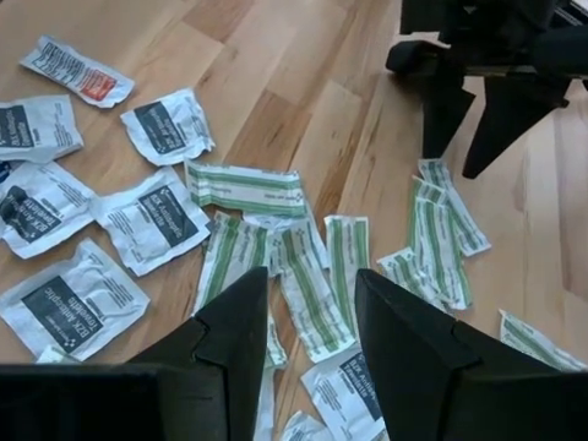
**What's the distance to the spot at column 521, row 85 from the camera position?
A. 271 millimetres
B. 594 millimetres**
A. 271 millimetres

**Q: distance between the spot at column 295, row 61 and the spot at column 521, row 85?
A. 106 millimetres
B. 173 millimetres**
B. 173 millimetres

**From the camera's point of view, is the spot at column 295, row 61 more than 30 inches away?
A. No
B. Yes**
A. No

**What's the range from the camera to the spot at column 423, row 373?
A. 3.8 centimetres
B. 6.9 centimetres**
B. 6.9 centimetres

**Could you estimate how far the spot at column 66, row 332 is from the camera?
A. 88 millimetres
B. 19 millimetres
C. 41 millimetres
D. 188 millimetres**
D. 188 millimetres

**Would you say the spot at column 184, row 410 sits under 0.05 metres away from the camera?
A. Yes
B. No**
A. Yes

